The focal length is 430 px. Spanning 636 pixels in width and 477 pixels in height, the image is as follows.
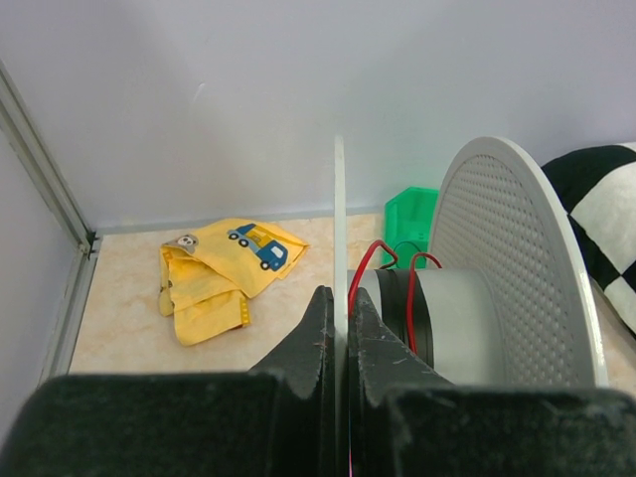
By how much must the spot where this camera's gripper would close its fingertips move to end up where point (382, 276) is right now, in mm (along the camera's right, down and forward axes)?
(16, -4, 21)

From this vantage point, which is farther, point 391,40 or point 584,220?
point 584,220

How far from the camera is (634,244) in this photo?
0.62 metres

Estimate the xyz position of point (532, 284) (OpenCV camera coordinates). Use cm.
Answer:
(6.9, 1.5, 13.4)

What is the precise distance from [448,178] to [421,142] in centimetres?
59.1

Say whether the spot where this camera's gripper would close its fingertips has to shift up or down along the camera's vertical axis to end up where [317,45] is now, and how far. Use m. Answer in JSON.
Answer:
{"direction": "up", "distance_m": 0.298}

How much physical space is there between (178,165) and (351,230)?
0.32m

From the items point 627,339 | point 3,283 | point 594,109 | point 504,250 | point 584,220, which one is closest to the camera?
point 504,250

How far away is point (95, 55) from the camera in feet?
1.94

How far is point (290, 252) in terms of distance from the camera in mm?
753

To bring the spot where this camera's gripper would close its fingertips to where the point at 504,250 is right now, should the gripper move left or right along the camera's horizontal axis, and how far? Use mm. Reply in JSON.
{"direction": "right", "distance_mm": 59}

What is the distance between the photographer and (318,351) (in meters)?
0.09

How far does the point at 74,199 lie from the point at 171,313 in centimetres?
28.2

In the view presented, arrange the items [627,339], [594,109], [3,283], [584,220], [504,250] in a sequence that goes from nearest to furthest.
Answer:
[504,250] → [3,283] → [627,339] → [584,220] → [594,109]

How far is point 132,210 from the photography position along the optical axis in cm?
79.3

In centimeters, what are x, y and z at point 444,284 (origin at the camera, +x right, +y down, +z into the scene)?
(5.1, 1.8, 16.9)

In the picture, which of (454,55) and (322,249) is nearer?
(454,55)

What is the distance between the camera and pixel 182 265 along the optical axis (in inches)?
27.84

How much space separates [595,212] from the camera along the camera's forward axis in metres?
0.69

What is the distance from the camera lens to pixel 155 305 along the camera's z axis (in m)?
0.68

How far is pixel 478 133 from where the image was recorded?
2.524 feet

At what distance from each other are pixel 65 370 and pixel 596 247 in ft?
2.74

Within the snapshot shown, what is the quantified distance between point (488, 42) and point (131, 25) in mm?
512

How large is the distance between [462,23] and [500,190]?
56.9 cm

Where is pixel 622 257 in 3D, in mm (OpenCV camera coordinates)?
(474, 30, 634)

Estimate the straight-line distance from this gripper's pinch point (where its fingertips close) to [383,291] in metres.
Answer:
0.02
